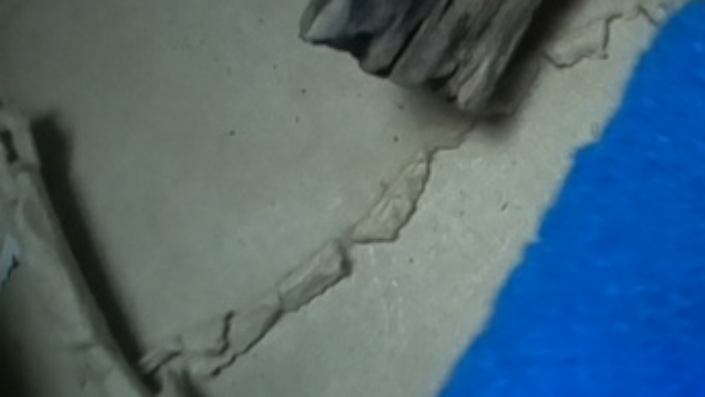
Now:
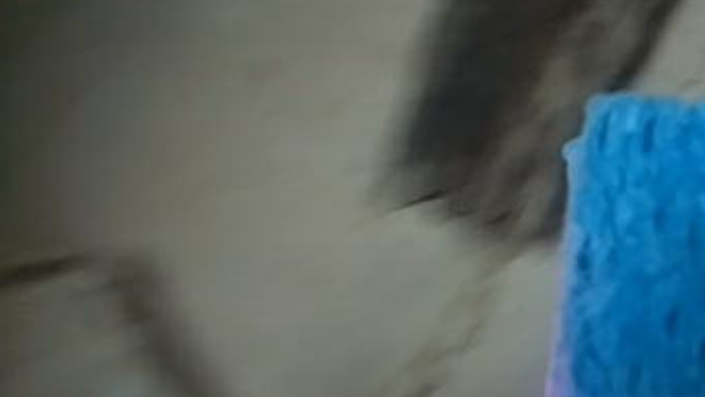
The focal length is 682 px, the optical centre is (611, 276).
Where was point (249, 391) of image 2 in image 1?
[164, 261]
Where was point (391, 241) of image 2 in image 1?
[334, 115]
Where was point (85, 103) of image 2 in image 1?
out of view
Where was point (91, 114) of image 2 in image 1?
out of view
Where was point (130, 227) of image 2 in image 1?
[68, 81]
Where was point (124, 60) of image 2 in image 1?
out of view
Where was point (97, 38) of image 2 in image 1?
out of view
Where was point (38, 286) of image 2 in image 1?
out of view
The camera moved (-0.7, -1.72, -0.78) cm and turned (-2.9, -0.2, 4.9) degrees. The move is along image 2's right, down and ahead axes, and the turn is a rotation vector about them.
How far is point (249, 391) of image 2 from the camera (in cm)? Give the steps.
In image 1: (164, 261)
Lens distortion: too large to triangulate
Estimated depth ≈ 9.2 cm
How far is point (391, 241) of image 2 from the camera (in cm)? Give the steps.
In image 1: (334, 115)
Lens distortion: small
With the camera's turn undone = (334, 115) rotated by (2.9, 0.2, -4.9) degrees = (319, 103)
Parallax in y = 103 − 241 = -138 px
Pixels from centre = 103 − 276 = -173 px
Depth = (focal length × move down − pixels from centre × move ahead) / parallax = (682 × (-1.72) − (-173) × (-0.78)) / (-138) = (-1173.04 − 134.94) / (-138) = -1307.98 / (-138) = 9.5 cm
